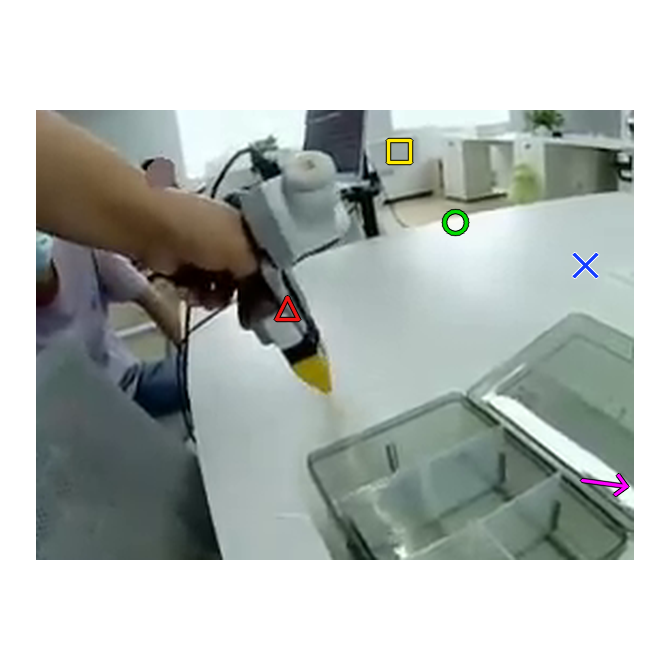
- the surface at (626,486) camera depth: 199 mm
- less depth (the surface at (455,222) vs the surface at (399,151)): the surface at (455,222)
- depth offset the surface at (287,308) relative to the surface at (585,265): -276 mm
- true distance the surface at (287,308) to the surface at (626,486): 257 mm
